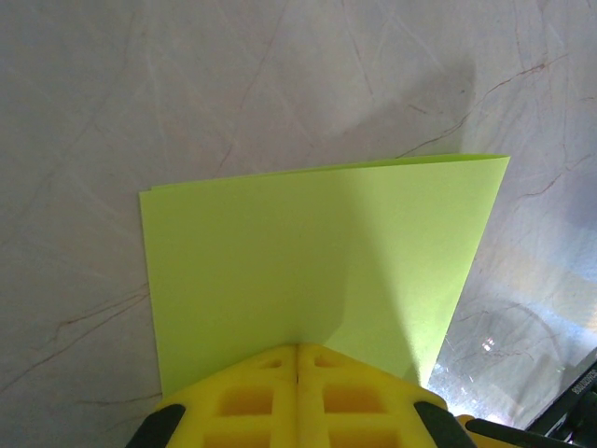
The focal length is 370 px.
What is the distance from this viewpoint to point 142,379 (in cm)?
7.0

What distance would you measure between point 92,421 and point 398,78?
0.295ft

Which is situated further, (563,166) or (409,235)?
(563,166)

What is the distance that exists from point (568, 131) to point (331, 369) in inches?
4.90

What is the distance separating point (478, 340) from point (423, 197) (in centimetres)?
10.3

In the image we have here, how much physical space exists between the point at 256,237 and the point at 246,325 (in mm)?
21

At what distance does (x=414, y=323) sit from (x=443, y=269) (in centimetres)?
2.0

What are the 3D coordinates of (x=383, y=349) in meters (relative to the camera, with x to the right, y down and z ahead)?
(0.028, 0.038, 0.112)

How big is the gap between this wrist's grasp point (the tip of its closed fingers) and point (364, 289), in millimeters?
26

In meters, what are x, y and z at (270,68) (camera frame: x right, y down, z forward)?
(-0.004, -0.026, 0.060)

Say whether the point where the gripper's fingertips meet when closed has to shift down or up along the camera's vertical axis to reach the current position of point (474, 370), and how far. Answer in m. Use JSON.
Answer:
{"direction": "down", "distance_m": 0.034}

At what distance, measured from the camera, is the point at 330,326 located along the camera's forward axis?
9.3cm

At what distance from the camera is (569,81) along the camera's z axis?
0.117 m

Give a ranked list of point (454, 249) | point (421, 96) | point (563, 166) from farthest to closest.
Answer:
point (563, 166)
point (454, 249)
point (421, 96)

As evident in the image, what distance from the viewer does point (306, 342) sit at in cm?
9.1

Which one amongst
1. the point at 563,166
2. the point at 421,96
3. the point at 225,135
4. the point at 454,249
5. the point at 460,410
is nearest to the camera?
the point at 225,135

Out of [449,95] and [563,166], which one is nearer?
[449,95]

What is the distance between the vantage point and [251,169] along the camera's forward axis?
2.58 inches

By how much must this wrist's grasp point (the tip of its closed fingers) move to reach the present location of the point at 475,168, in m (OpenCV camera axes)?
(0.049, -0.051, 0.008)

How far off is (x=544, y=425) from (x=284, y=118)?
38.5cm

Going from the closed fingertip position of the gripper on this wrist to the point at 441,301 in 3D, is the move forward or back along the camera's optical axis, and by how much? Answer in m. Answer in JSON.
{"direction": "forward", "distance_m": 0.027}

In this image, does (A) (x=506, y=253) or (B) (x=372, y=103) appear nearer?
(B) (x=372, y=103)

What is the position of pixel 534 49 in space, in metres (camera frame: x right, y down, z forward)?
(0.066, -0.048, 0.099)

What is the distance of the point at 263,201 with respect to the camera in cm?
6.8

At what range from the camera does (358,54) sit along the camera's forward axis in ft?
0.225

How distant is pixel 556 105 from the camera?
0.118 m

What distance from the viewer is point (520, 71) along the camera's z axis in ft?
0.327
